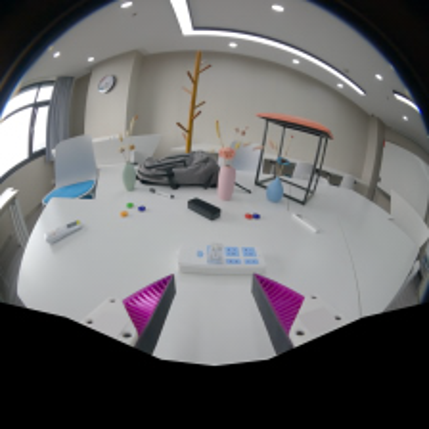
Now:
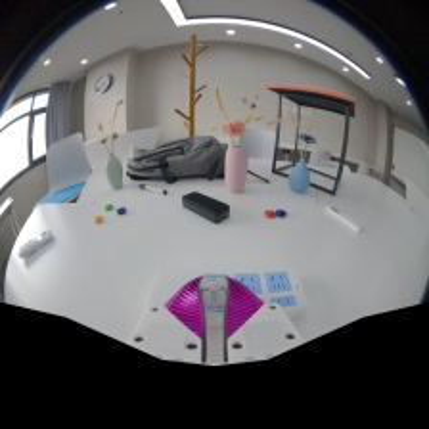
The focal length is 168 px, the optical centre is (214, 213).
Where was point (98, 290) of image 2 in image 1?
[137, 258]
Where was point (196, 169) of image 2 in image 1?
[195, 179]
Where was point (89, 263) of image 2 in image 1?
[125, 242]
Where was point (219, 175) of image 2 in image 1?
[212, 185]
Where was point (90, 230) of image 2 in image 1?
[118, 221]
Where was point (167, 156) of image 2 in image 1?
[173, 167]
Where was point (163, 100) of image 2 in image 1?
[162, 106]
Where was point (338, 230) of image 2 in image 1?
[298, 230]
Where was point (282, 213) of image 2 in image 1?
[257, 216]
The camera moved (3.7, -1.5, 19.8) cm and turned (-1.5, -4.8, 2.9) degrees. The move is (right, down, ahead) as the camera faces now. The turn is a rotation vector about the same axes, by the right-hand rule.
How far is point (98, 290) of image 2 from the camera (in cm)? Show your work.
Same point in image 1: (137, 258)
Lens distortion: too large to triangulate
Depth ≈ 20.8 cm
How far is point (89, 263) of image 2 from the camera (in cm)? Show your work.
Same point in image 1: (125, 242)
Lens distortion: too large to triangulate
Depth ≈ 25.6 cm
